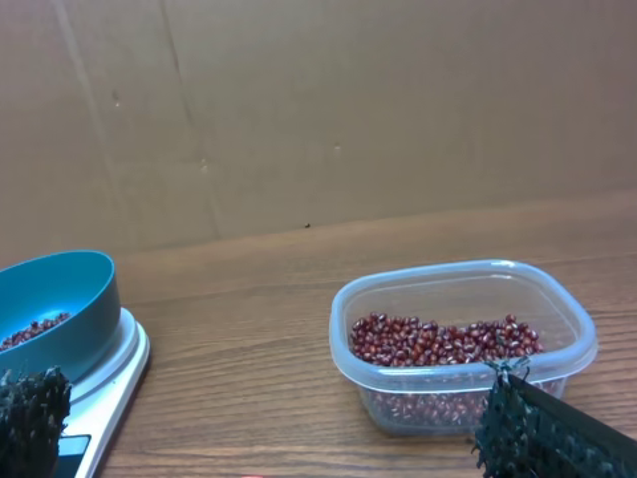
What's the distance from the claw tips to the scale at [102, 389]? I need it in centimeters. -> ~31.6 centimetres.
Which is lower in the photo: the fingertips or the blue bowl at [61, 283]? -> The fingertips.
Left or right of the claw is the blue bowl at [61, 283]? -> Left.
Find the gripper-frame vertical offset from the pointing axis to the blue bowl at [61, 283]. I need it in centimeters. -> 15.4 centimetres down.
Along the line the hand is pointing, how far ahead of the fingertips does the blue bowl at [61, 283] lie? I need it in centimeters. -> ~30.6 centimetres.
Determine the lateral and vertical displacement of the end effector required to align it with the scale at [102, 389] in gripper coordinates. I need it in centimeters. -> 15.0 centimetres left, then 19.4 centimetres down.
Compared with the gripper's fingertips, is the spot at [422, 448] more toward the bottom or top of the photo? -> Bottom.
